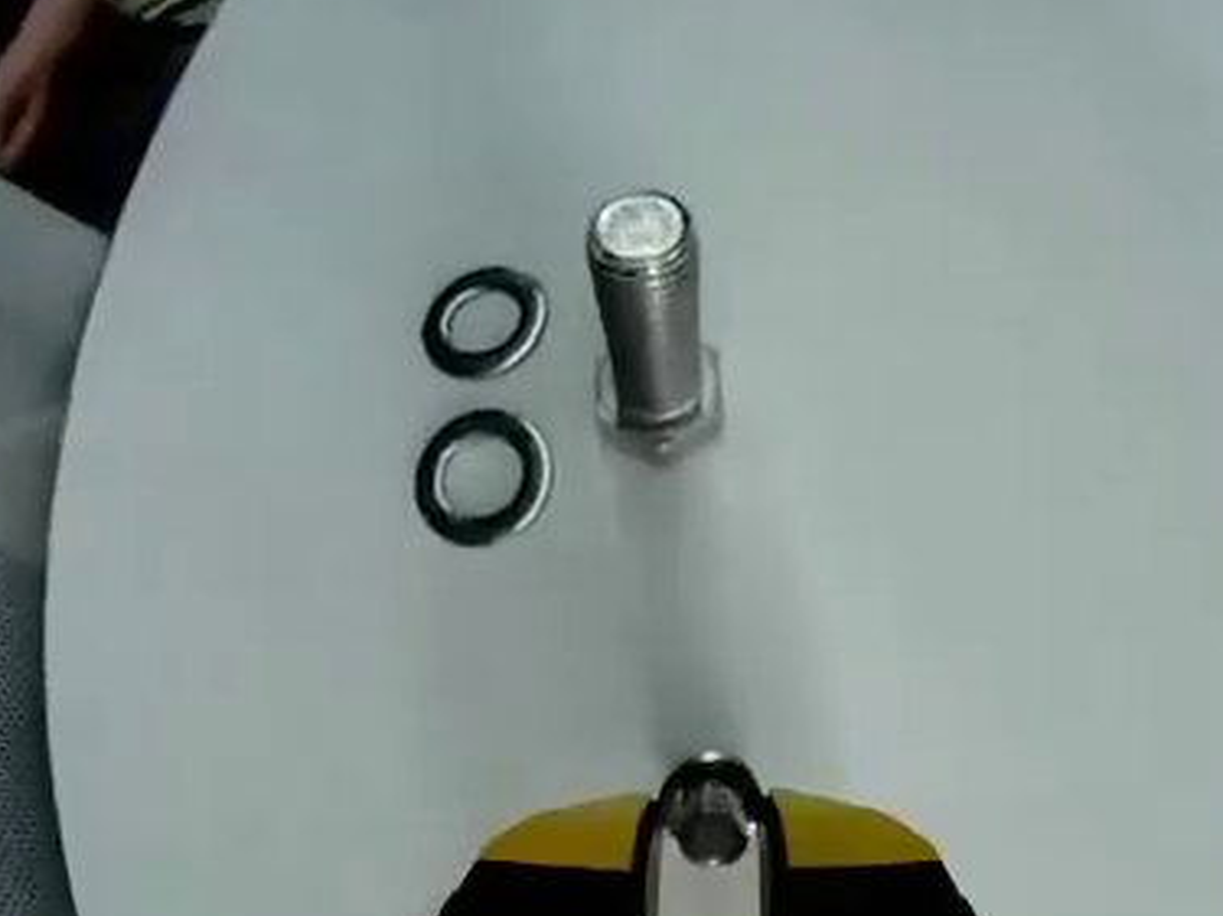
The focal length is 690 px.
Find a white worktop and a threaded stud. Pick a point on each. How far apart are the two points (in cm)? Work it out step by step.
White worktop: at (1061, 363), depth ~ 17.4 cm
Threaded stud: at (644, 317), depth ~ 12.2 cm
Gap in the image plane ~ 11.6 cm
Depth gap = 17.4 - 12.2 = 5.2 cm
Total distance = sqrt(gap in the image plane**2 + depth gap**2) = sqrt(11.6**2 + 5.2**2) = 12.7 cm
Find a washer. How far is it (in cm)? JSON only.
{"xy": [709, 816], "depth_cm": 12.0}
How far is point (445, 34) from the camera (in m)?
0.242
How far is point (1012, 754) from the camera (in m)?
0.140
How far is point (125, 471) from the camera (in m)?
0.175
